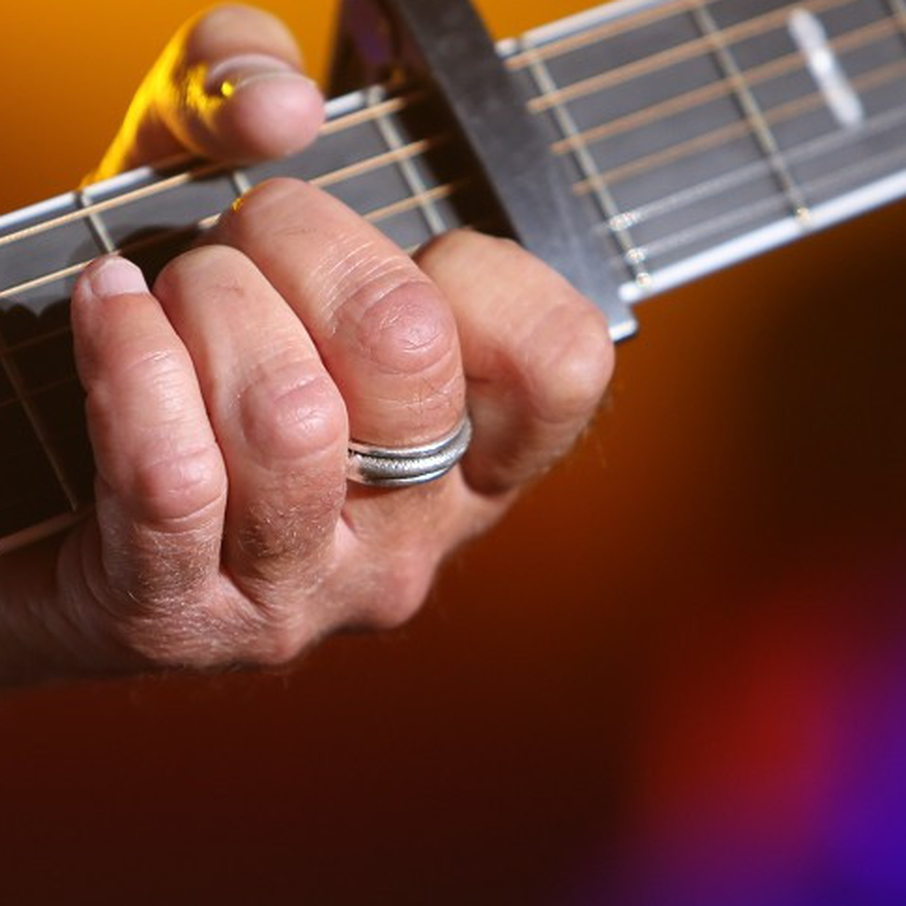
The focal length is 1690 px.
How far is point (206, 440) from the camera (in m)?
0.252
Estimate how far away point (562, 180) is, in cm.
28.0
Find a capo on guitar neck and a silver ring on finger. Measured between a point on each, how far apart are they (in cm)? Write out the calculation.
Capo on guitar neck: pixel (472, 94), depth ≈ 27.9 cm
Silver ring on finger: pixel (407, 461), depth ≈ 27.0 cm
Difference in the image plane ≈ 6.2 cm
Depth difference = 27.9 - 27.0 = 0.9 cm
Straight-line distance = sqrt(difference in the image plane^2 + depth difference^2) = sqrt(6.2^2 + 0.9^2) = 6.3 cm
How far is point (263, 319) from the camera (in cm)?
25.4
